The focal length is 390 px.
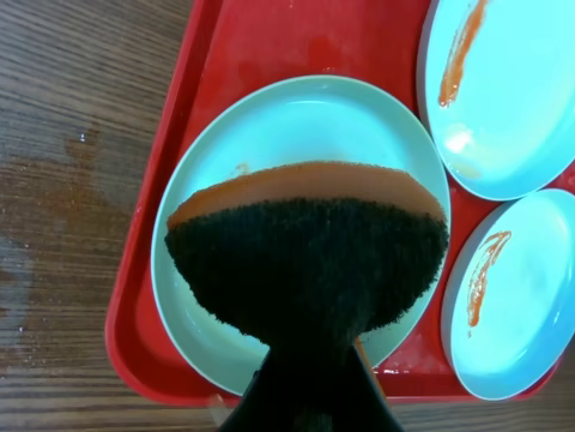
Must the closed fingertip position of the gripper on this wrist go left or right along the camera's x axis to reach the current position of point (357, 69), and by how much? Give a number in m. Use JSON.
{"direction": "right", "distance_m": 0.035}

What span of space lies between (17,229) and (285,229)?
0.158m

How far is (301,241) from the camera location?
0.231 ft

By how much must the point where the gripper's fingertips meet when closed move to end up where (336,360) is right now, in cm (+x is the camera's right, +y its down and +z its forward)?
(0.3, -0.7, -2.2)

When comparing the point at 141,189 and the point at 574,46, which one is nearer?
the point at 141,189

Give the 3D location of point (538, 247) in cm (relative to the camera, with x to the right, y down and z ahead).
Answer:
(22.2, 2.8, 32.7)

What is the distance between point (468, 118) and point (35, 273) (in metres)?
0.270

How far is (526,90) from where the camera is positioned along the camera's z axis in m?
0.277

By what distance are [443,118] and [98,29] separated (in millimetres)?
201

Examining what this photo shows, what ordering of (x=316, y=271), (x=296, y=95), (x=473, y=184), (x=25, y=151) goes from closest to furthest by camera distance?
(x=316, y=271) → (x=25, y=151) → (x=296, y=95) → (x=473, y=184)

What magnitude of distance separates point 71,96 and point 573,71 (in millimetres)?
332

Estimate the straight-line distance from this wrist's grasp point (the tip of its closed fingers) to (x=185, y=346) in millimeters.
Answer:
125

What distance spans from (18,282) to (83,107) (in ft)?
0.273

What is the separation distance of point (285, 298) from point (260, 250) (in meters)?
0.010

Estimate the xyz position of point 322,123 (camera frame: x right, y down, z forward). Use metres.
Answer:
(0.020, -0.052, 0.218)

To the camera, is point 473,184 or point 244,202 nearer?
point 244,202

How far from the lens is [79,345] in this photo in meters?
0.197

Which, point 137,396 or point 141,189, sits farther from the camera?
point 137,396

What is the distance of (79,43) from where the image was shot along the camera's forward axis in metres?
0.172

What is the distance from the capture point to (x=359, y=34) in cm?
21.9

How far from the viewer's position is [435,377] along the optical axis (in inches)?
12.05

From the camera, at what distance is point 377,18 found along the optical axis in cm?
22.1

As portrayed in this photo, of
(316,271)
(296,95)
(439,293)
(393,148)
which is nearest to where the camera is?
(316,271)

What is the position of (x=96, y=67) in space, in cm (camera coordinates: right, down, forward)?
(-8.3, -6.5, 17.6)

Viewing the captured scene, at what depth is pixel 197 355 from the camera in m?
0.207

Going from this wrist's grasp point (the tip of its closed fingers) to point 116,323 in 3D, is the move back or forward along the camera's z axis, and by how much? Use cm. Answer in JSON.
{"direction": "forward", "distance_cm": 9.3}

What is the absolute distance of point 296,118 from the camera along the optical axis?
0.212 m
